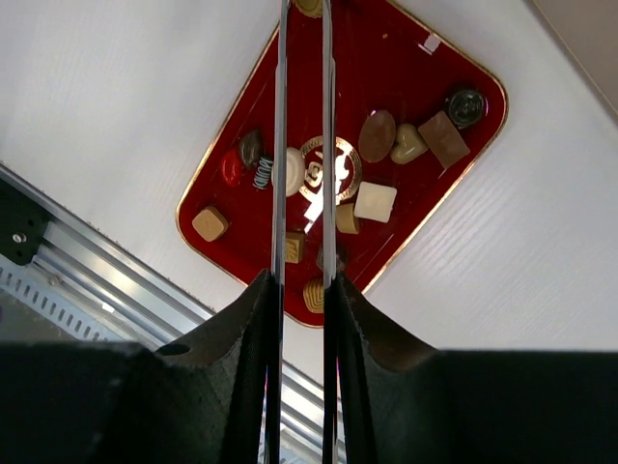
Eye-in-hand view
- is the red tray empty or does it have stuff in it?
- it has a bunch of small objects scattered in it.
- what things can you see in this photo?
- red tray, small blocks, pebble-like items, a spring, gripper fingers, metal rail
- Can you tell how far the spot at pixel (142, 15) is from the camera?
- 291 mm
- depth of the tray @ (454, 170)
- 271 mm
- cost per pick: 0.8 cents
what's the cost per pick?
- 0.8 cents
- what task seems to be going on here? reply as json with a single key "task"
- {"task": "picking small objects from a red tray with a gripper"}
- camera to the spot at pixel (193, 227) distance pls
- 327 mm
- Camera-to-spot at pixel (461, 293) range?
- 314 mm
